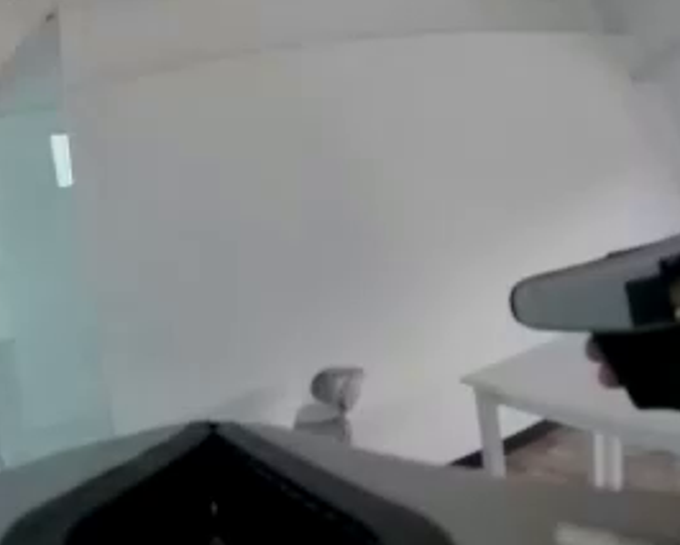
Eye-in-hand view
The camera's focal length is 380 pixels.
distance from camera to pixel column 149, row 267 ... 152 cm.
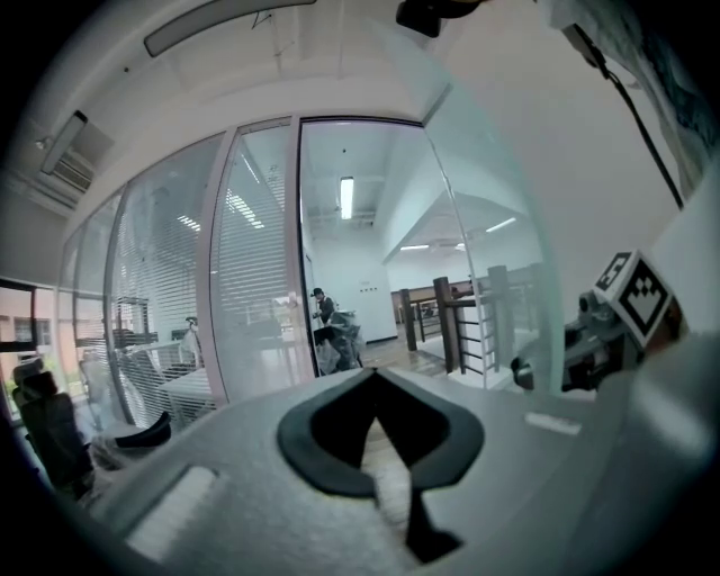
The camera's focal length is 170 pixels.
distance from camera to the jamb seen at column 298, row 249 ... 64 cm.
